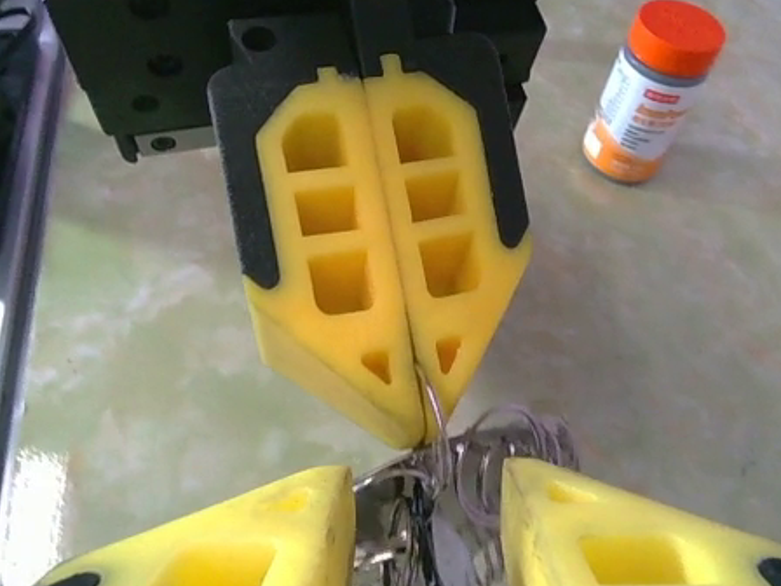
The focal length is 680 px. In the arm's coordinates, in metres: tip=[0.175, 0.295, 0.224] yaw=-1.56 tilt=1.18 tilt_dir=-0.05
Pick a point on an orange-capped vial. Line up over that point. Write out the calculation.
Orange-capped vial: at (677, 37)
Where the gripper would land: below the picture
Offset right in the picture ≈ 0.159 m
Offset up in the picture ≈ 0.295 m
Picture right, in the arm's axes = (cos(yaw), sin(yaw)) = (cos(-1.56), sin(-1.56)) = (0.011, -1.000)
Picture up, in the arm's axes = (-sin(yaw), cos(yaw)) = (1.000, 0.011)
Move = offset right × picture right + offset up × picture up = 0.159 × (0.011, -1.000) + 0.295 × (1.000, 0.011) = (0.297, -0.156) m
New position = tip + move = (0.175, 0.295) + (0.297, -0.156) = (0.472, 0.139) m
Distance to move = √(0.297² + (-0.156)²) = 0.335 m
Lined up before moving (within 0.02 m)? 0.335 ≥ 0.02, so no
